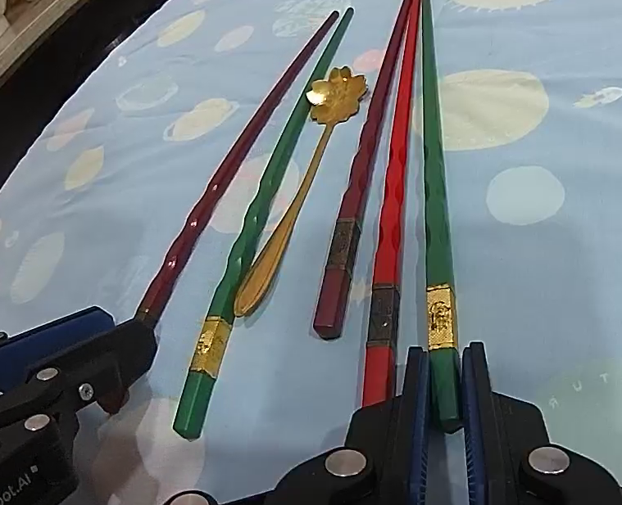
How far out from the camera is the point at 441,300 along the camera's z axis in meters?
0.135

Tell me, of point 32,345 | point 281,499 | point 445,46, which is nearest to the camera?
point 281,499

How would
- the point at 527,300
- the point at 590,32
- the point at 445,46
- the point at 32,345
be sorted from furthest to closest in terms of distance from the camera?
the point at 445,46, the point at 590,32, the point at 32,345, the point at 527,300

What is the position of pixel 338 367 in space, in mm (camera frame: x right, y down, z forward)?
(7, 32, 141)

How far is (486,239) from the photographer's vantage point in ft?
0.473

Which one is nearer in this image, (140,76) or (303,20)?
(303,20)

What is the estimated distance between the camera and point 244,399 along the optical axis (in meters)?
0.148

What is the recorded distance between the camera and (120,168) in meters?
0.270

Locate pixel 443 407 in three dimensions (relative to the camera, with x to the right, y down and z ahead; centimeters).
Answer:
(3.1, 3.8, 11.5)

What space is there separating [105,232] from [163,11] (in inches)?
11.85

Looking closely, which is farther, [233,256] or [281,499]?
[233,256]

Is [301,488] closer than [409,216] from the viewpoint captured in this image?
Yes

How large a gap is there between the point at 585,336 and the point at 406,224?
0.068m

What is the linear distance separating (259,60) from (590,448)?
0.847 ft

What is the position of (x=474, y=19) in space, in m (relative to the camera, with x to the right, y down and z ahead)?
(0.075, -0.115, 0.220)

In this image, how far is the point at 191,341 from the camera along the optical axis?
0.560ft

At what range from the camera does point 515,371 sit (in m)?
0.117

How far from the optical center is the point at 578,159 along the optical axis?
14.6 cm

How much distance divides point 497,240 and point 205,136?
0.162 meters

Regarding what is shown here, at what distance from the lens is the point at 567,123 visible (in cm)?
15.7

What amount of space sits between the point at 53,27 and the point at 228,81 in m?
0.358

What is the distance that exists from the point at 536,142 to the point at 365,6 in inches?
6.43

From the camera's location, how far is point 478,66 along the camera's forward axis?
19.6cm
